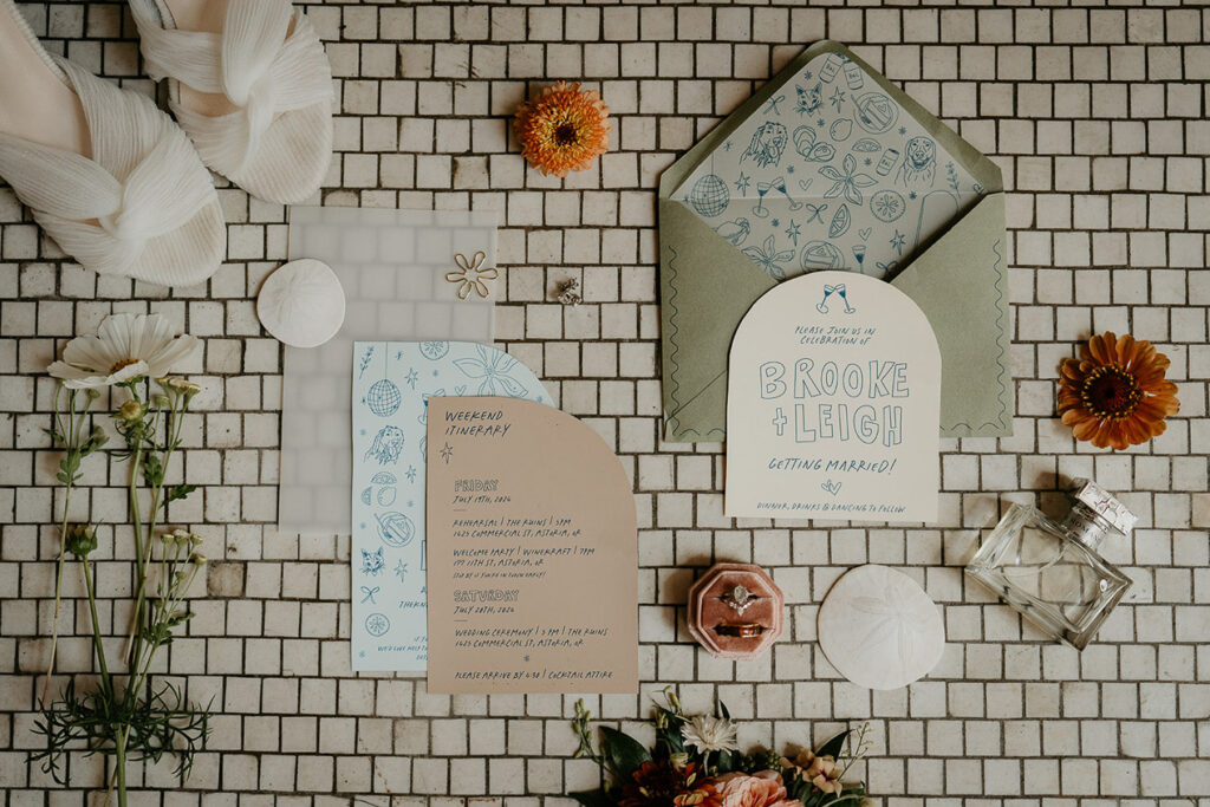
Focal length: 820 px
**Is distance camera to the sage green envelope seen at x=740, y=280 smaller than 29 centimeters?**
No

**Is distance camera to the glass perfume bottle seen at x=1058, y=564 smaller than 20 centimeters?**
No

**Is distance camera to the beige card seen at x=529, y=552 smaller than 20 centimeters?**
No

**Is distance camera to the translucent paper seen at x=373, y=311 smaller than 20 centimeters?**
No

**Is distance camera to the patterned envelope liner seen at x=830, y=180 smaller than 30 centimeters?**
No

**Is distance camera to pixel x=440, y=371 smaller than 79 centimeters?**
Yes

